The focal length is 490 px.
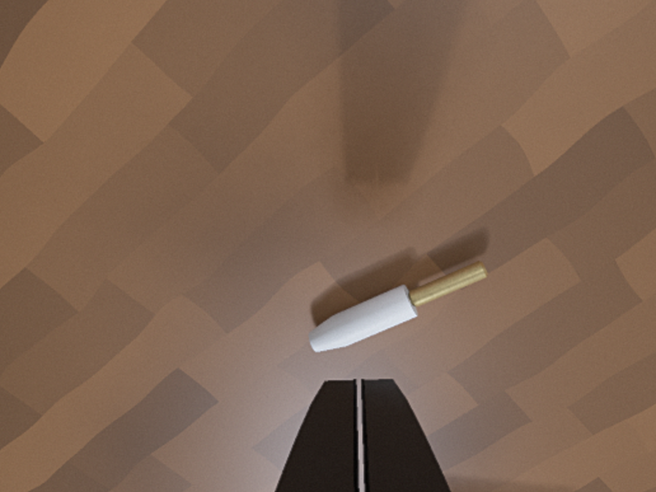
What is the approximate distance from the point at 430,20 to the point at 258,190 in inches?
1.88

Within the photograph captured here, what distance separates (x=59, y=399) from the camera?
5.23 inches

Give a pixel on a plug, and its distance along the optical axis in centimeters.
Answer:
(388, 309), 10.8 centimeters

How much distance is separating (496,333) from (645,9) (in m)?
0.07

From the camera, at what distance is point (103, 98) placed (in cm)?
10.0

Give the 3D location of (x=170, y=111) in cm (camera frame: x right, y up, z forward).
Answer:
(-3.1, 2.7, 10.0)

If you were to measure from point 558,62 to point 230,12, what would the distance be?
6.3 cm

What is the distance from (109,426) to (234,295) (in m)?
0.06

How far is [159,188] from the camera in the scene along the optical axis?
0.11m

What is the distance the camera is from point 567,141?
9.8cm

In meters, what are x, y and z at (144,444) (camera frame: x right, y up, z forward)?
(-0.051, -0.055, 0.138)

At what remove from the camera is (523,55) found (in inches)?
3.60

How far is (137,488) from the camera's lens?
14.6 centimetres

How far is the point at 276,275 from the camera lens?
114mm

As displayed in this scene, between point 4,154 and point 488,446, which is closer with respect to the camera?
point 4,154

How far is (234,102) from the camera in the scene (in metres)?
0.10
